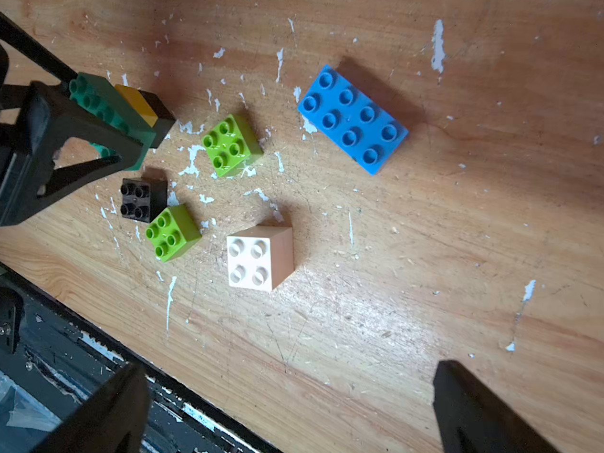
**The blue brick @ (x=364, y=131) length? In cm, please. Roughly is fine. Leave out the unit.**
6

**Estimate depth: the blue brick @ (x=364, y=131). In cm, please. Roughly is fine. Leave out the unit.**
19

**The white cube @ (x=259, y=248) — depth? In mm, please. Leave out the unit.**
201

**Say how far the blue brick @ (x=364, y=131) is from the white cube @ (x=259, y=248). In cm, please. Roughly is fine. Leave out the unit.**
9

